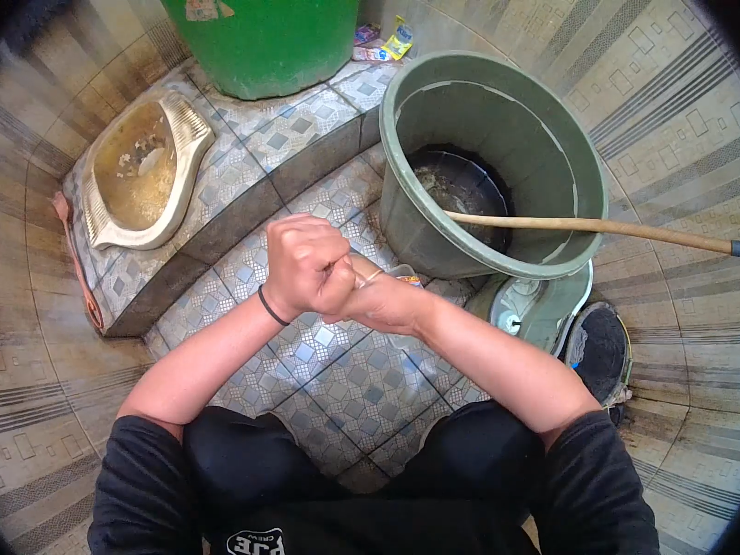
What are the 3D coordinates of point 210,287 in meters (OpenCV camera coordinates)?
(-0.415, 0.024, 0.660)

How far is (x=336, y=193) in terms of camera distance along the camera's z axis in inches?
28.39

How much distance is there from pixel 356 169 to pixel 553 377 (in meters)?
0.667

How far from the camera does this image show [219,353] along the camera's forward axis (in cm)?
24.8

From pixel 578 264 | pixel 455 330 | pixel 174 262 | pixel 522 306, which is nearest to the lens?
pixel 455 330

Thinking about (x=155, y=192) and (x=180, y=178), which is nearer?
(x=180, y=178)

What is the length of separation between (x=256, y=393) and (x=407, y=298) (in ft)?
1.778

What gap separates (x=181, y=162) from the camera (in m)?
0.471

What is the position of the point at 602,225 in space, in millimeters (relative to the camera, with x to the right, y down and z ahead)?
(361, -84, 327)

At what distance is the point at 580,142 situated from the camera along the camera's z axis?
0.386 metres

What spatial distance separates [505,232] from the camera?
2.149 feet

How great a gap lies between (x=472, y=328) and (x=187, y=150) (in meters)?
0.630

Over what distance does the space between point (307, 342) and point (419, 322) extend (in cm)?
43.4

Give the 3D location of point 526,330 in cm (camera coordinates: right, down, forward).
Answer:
(41.9, 13.8, 67.0)

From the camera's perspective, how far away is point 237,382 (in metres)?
0.635

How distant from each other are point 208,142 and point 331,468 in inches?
33.43

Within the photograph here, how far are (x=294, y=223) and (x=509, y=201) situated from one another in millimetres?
606

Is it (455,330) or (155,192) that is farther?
(155,192)

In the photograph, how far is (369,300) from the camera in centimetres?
27.5

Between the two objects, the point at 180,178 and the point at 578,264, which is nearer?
the point at 578,264

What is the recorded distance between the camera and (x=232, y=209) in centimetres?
54.8

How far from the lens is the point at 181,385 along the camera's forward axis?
0.228m

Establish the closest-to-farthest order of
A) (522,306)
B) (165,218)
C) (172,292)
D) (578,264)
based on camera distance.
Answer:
(578,264)
(165,218)
(172,292)
(522,306)
